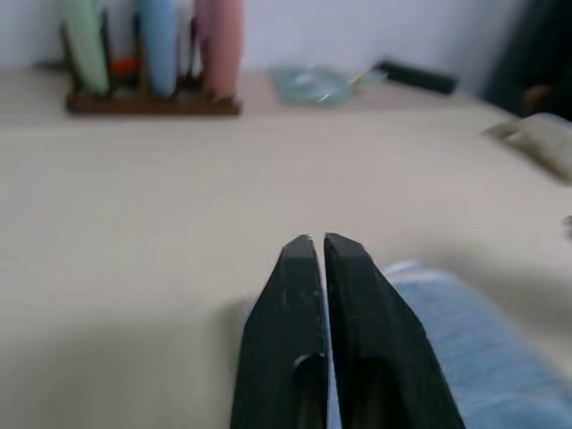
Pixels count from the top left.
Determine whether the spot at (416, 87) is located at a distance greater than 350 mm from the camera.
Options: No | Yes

Yes

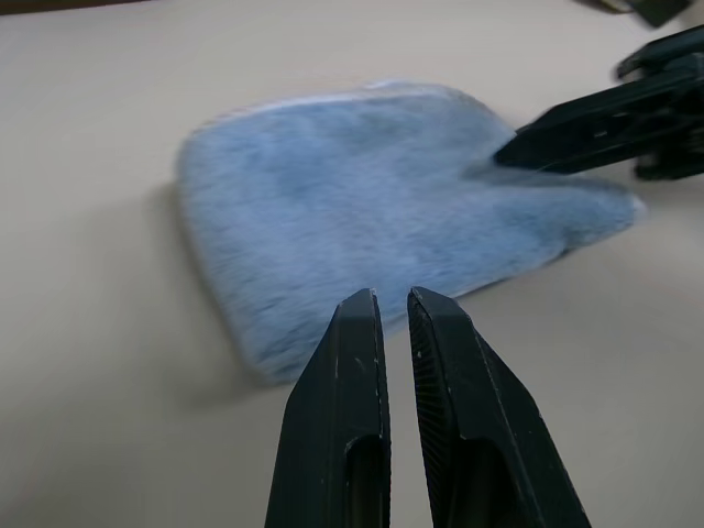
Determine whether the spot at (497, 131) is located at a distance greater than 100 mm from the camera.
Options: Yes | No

Yes

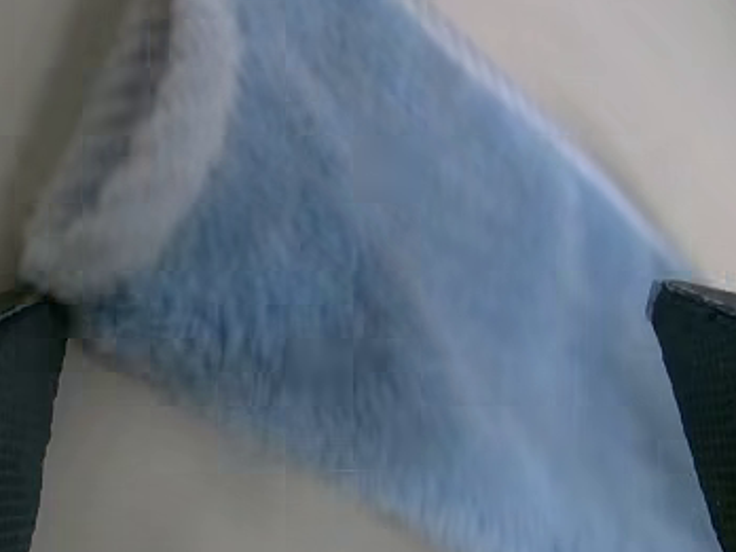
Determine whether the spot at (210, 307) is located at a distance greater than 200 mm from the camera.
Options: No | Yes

No

